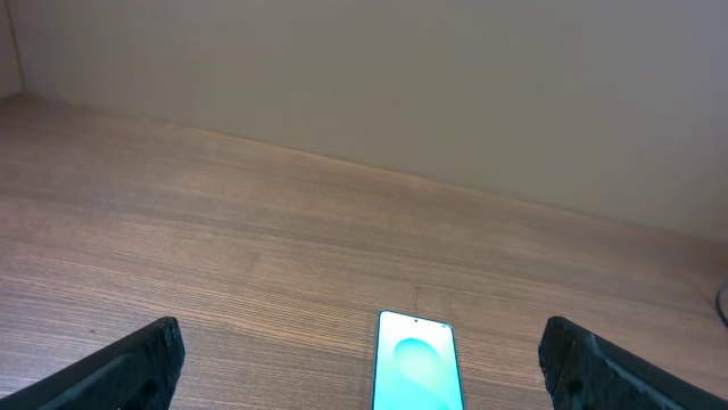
[request] Relative to where the hand is now, is the phone at (415, 363) left or right?
[reply] In this image, the phone at (415, 363) sits on the gripper's right.
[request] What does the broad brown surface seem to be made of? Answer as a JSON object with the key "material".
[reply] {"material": "wood or wood-look laminate"}
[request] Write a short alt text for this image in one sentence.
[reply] A phone with a lit, pale blue-green screen lies on a wooden surface between two dark gripper fingers.
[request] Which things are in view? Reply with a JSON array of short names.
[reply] ["phone", "wooden surface", "plain wall", "two dark gripper fingers", "thin dark curved object at the right edge"]
